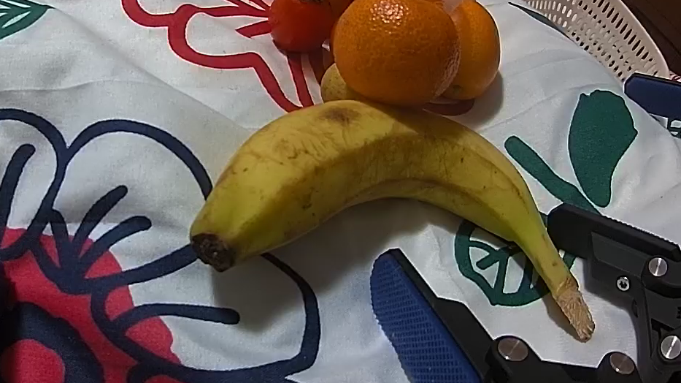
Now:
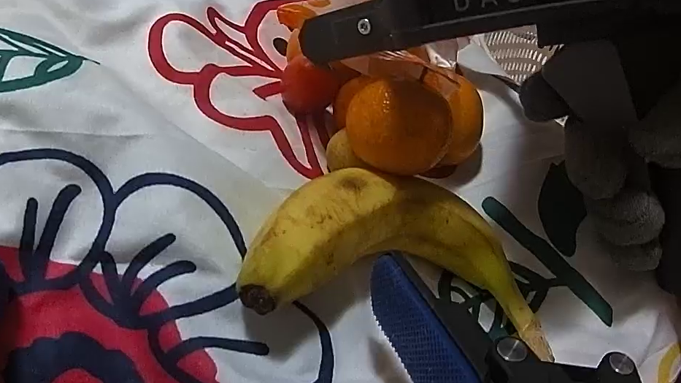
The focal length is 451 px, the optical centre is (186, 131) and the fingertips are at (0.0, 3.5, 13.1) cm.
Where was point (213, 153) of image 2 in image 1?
[181, 94]
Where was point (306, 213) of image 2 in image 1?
[275, 147]
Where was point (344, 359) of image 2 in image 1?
[332, 330]
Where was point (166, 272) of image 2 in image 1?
[119, 231]
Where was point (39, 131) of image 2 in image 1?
out of view
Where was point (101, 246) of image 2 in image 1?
[49, 205]
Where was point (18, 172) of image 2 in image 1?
out of view
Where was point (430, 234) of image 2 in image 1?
[441, 176]
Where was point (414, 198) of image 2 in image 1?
[419, 133]
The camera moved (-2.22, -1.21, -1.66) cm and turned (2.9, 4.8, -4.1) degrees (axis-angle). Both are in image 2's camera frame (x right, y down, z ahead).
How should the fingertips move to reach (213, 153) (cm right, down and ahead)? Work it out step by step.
Match in image 1: (181, 94)
Lens distortion: small
With the camera's turn undone = (181, 94) rotated by (-2.9, -4.8, 4.1) degrees = (145, 115)
Shift in x = 145 - 213 = -68 px
Pixels from centre = 145 - 186 = -41 px
Depth = (focal length · move right - pixels from centre · move ahead) / shift = (451 · (-2.22) - (-41) · (-1.66)) / (-68) = (-1001.22 - 68.06) / (-68) = -1069.28 / (-68) = 15.7 cm
Right of the camera = (x - centre x) · depth / focal length = (213 - 186) · 15.7 / 451 = 0.9 cm
Down from the camera = (y - centre y) · depth / focal length = (153 - 131) · 15.7 / 451 = 0.8 cm
From the fingertips = (right, down, depth) - fingertips = (0.9, 0.8, 15.7) - (0.0, 3.5, 13.1) = (0.9, -2.7, 2.6) cm
Between the fingers? no
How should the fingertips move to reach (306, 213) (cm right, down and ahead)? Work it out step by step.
Match in image 1: (275, 147)
Lens distortion: small
With the camera's turn undone = (275, 147) rotated by (-2.9, -4.8, 4.1) degrees = (234, 174)
Shift in x = 234 - 306 = -72 px
Pixels from centre = 234 - 186 = 48 px
Depth = (focal length · move right - pixels from centre · move ahead) / shift = (451 · (-2.22) - 48 · (-1.66)) / (-72) = (-1001.22 - (-79.68)) / (-72) = -921.54 / (-72) = 12.8 cm
Right of the camera = (x - centre x) · depth / focal length = (306 - 186) · 12.8 / 451 = 3.4 cm
Down from the camera = (y - centre y) · depth / focal length = (213 - 131) · 12.8 / 451 = 2.3 cm
From the fingertips = (right, down, depth) - fingertips = (3.4, 2.3, 12.8) - (0.0, 3.5, 13.1) = (3.4, -1.2, -0.3) cm
Between the fingers? maybe
